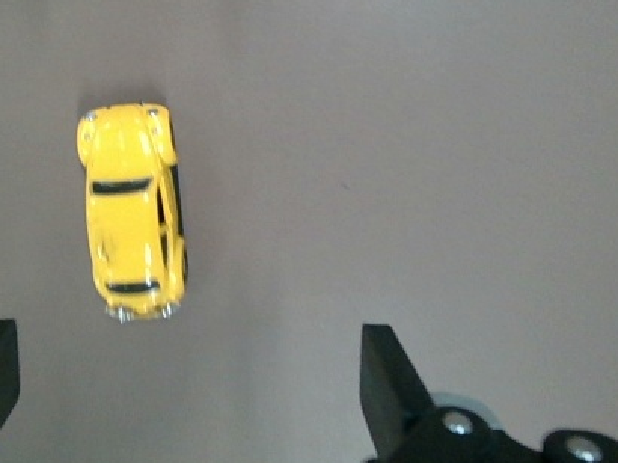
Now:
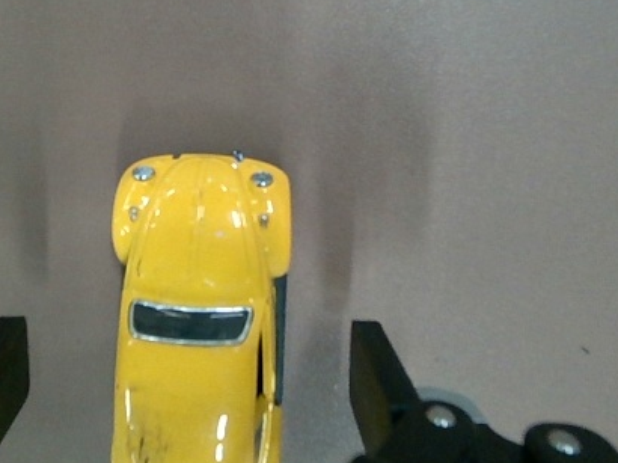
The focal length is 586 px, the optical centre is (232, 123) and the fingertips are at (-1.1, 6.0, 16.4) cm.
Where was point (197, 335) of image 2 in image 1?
[124, 192]
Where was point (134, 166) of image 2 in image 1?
[86, 114]
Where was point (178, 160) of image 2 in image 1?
[109, 109]
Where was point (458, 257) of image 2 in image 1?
[269, 141]
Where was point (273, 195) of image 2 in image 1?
[160, 119]
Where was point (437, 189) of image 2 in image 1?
[251, 99]
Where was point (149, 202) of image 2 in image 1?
[95, 131]
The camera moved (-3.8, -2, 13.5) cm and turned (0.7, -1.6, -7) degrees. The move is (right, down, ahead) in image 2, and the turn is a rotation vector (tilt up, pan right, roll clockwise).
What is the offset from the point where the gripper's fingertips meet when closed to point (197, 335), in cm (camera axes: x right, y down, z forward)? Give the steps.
In image 1: (124, 192)
Lens distortion: small
Without the rotation = (124, 192) rotated by (-0.7, 1.6, 7) degrees = (133, 186)
Parallax in y = 186 - 335 = -149 px
Pixels from centre = 186 - 123 = 63 px
Depth = (focal length · move down - pixels from centre · move ahead) / parallax = (586 · (-2) - 63 · 13.5) / (-149) = (-1172 - 850.5) / (-149) = -2022.5 / (-149) = 13.6 cm
Right of the camera = (x - centre x) · depth / focal length = (197 - 232) · 13.6 / 586 = -0.8 cm
Down from the camera = (y - centre y) · depth / focal length = (335 - 123) · 13.6 / 586 = 4.9 cm
Offset = (right, down, depth) - fingertips = (-0.8, 4.9, 13.6) - (-1.1, 6.0, 16.4) = (0.3, -1.1, -2.8) cm
Is that point where the fingertips would close? maybe
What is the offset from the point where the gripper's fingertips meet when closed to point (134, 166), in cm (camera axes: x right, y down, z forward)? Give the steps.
In image 1: (86, 114)
Lens distortion: small
Without the rotation = (86, 114) rotated by (-0.7, 1.6, 7) degrees = (105, 105)
Parallax in y = 105 - 166 = -61 px
Pixels from centre = 105 - 123 = -18 px
Depth = (focal length · move down - pixels from centre · move ahead) / parallax = (586 · (-2) - (-18) · 13.5) / (-61) = (-1172 - (-243)) / (-61) = -929 / (-61) = 15.2 cm
Right of the camera = (x - centre x) · depth / focal length = (134 - 232) · 15.2 / 586 = -2.5 cm
Down from the camera = (y - centre y) · depth / focal length = (166 - 123) · 15.2 / 586 = 1.1 cm
Offset = (right, down, depth) - fingertips = (-2.5, 1.1, 15.2) - (-1.1, 6.0, 16.4) = (-1.4, -4.9, -1.2) cm
Is that point where the fingertips would close? no
